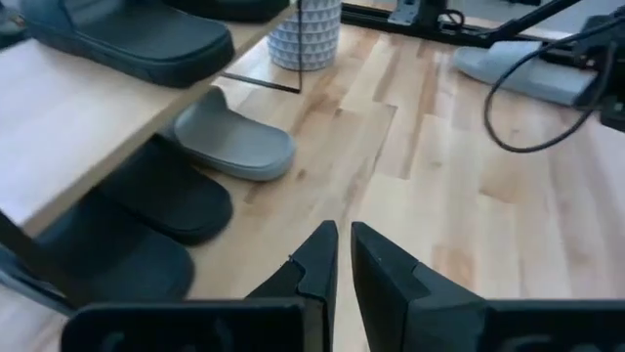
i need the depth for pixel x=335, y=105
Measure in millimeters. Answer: Around 477 millimeters.
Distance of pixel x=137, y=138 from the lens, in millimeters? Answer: It's roughly 226 millimeters from the lens.
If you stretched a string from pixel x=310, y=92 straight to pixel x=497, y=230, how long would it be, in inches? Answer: Straight line: 12.7 inches.
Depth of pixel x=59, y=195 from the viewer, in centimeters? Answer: 18.8 centimeters or so.
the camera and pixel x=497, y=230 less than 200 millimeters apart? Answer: No
